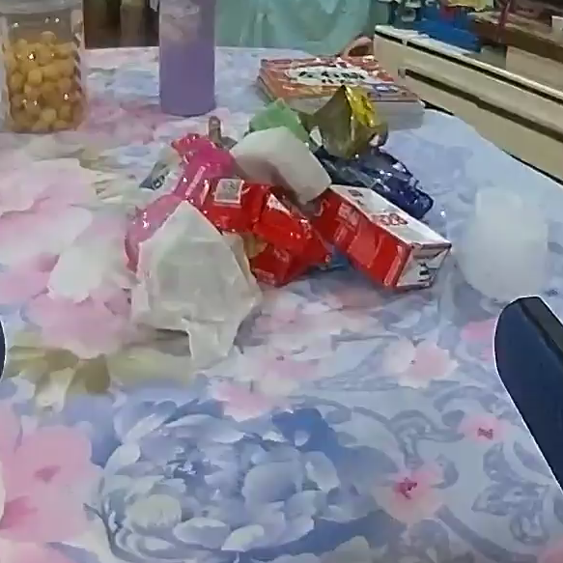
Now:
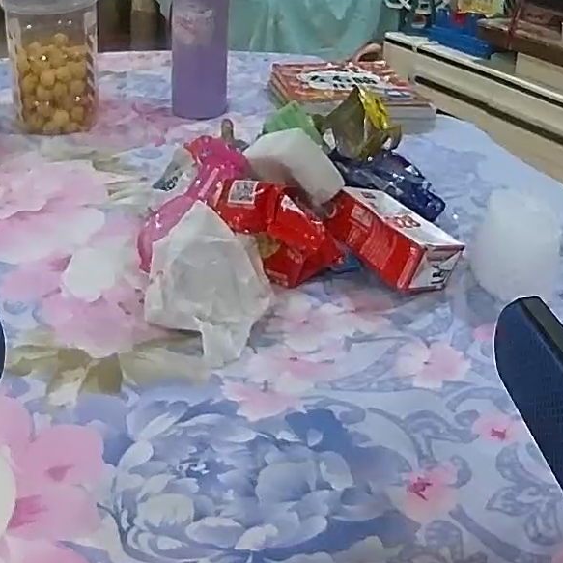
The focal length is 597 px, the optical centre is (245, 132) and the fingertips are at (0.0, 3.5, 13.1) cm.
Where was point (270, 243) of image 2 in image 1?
[257, 242]
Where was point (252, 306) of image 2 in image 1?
[238, 306]
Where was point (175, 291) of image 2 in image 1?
[161, 291]
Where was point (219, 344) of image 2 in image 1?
[206, 344]
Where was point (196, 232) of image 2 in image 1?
[182, 232]
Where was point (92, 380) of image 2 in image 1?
[79, 382]
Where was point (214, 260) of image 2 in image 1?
[200, 260]
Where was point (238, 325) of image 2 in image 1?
[224, 325]
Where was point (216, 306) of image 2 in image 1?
[203, 306]
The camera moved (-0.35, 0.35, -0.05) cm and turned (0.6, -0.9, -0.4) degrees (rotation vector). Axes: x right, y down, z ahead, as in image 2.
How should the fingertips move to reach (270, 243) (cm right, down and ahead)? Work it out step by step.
Match in image 1: (257, 242)
Lens distortion: small
Without the rotation = (257, 242) rotated by (-0.6, 0.9, 0.4) degrees = (266, 249)
Parallax in y = 249 - 243 = 6 px, too small to triangulate
Depth by eye ≈ 36.0 cm
Right of the camera = (x - centre x) * depth / focal length = (270 - 245) * 36.0 / 597 = 1.5 cm
Down from the camera = (y - centre y) * depth / focal length = (243 - 132) * 36.0 / 597 = 6.7 cm
Offset = (right, down, depth) - fingertips = (1.5, 6.7, 36.0) - (0.0, 3.5, 13.1) = (1.5, 3.2, 22.9) cm
If I closed now, would that point be between the fingertips? no
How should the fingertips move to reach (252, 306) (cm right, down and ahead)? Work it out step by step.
Match in image 1: (238, 306)
Lens distortion: small
Without the rotation = (238, 306) rotated by (-0.6, 0.9, 0.4) degrees = (246, 313)
Parallax in y = 313 - 306 = 7 px, too small to triangulate
Depth by eye ≈ 31.8 cm
Right of the camera ≈ 0.4 cm
Down from the camera ≈ 9.6 cm
Offset = (right, down, depth) - fingertips = (0.4, 9.6, 31.8) - (0.0, 3.5, 13.1) = (0.4, 6.1, 18.7) cm
If I closed now, would that point be between the fingertips? no
